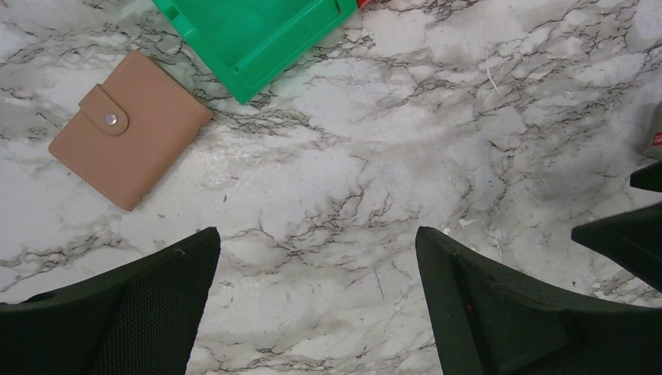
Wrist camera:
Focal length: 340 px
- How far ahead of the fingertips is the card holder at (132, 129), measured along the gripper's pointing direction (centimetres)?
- 12 centimetres.
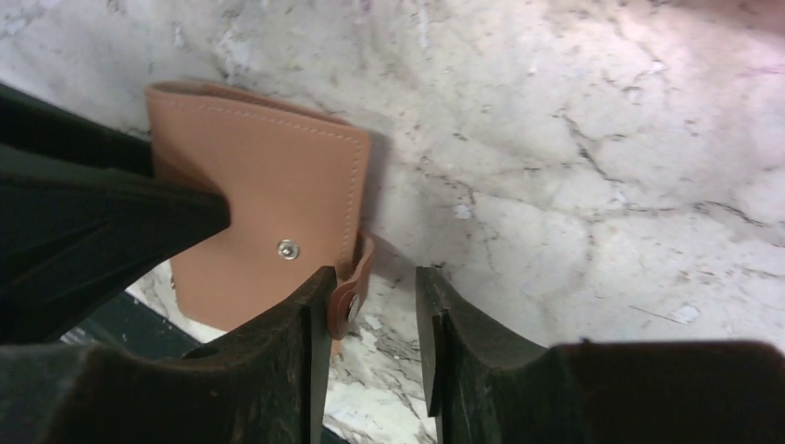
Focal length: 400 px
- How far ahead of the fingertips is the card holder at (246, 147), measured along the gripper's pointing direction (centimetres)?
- 3 centimetres.
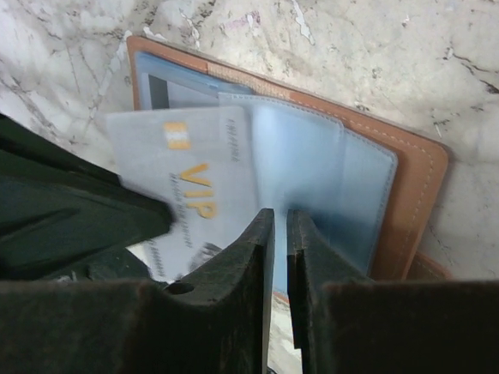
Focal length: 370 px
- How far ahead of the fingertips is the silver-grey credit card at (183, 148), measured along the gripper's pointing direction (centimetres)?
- 2 centimetres.
